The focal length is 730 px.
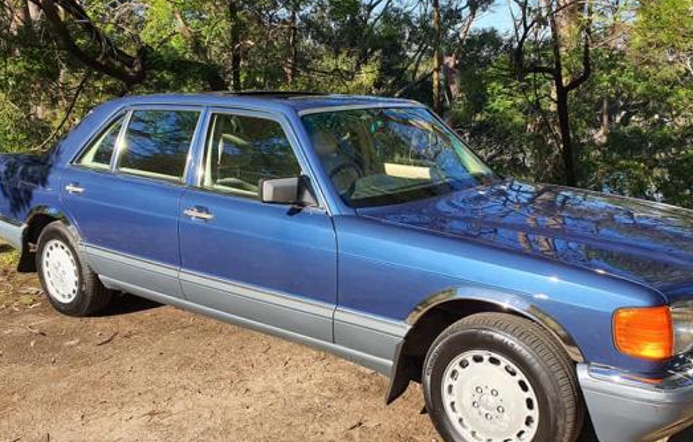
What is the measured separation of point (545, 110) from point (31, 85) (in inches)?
346

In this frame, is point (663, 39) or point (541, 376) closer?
point (541, 376)

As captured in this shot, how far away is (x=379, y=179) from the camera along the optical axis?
3924mm

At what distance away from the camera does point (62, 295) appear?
539 cm

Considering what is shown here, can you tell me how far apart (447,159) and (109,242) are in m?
2.25

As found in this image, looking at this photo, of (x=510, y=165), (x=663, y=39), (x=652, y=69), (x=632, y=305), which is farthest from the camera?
(x=510, y=165)

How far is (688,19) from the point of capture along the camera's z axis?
9.18 m

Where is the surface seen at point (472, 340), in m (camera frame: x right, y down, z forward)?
(0.54, 0.51, 3.12)

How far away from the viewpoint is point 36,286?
6.26 metres

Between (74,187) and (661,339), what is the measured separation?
3856 millimetres

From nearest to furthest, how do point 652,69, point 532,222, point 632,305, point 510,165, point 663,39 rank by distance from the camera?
point 632,305 → point 532,222 → point 663,39 → point 652,69 → point 510,165

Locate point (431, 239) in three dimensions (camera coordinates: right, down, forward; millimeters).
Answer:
(381, 83, 3270)

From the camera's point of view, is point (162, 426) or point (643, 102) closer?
point (162, 426)

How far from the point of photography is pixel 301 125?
394 centimetres

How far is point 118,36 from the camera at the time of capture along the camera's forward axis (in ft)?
34.3

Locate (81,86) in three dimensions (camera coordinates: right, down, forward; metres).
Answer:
(-3.54, -1.79, 10.03)

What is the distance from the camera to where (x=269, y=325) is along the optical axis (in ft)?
13.1

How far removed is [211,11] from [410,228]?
7236mm

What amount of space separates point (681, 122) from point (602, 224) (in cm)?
1257

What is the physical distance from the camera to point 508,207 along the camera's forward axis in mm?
3722

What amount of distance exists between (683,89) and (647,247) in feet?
38.0

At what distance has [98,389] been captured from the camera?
4178 mm

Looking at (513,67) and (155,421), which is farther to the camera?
(513,67)
